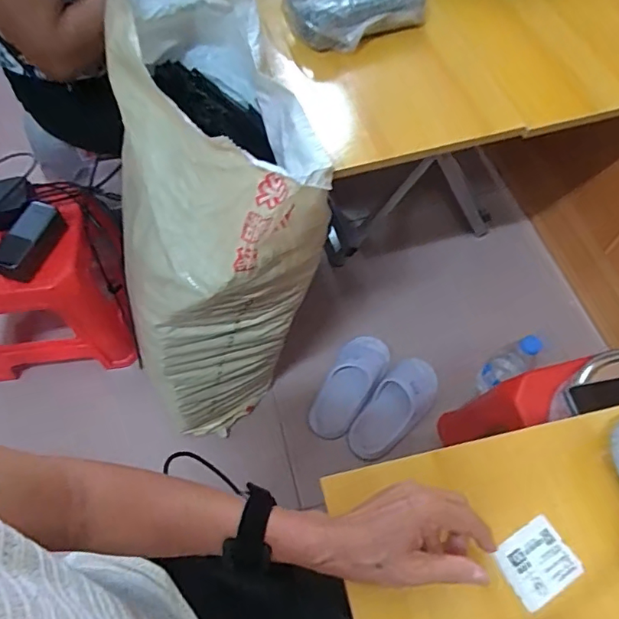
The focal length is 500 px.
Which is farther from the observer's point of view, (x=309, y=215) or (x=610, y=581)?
(x=309, y=215)

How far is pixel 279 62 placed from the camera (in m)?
0.763

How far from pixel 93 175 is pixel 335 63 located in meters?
0.520

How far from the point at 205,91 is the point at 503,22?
0.586m

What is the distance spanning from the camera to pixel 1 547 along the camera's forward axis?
0.258 meters

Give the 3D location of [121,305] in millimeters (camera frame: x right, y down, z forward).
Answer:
(-379, -8, 1000)

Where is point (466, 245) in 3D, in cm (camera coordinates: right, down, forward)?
(37.2, -15.3, 120.4)

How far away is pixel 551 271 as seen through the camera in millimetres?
1152

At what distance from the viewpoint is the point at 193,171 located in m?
0.542

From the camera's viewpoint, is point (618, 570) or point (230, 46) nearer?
point (618, 570)

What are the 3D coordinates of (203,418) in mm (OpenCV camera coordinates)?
(-195, 199, 920)

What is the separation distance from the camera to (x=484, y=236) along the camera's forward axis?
1211 mm

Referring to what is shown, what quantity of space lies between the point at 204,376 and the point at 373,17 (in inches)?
23.66

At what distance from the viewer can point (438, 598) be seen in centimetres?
40.8

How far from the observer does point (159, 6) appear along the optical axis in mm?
666

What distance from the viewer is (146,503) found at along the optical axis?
36.2cm

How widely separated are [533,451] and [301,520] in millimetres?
223

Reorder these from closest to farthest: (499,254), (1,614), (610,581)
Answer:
(1,614)
(610,581)
(499,254)

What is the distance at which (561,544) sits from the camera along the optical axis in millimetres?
423

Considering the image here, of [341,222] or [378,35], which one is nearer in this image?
[378,35]

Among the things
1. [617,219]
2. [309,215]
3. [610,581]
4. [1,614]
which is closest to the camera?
[1,614]

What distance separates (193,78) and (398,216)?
2.128 ft

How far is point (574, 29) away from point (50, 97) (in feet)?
2.893
